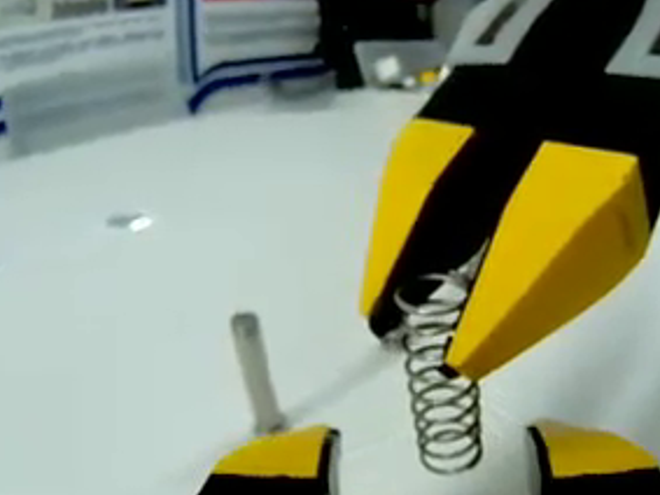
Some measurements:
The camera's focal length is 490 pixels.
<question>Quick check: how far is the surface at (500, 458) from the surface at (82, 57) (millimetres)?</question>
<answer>2186mm</answer>
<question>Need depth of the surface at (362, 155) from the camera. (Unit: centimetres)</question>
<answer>65.9cm</answer>
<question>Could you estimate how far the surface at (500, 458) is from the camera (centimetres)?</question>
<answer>18.1cm</answer>
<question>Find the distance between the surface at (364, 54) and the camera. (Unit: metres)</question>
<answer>1.415m</answer>
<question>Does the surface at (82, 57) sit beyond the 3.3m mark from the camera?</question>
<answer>no</answer>
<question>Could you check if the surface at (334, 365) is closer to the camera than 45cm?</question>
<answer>yes</answer>
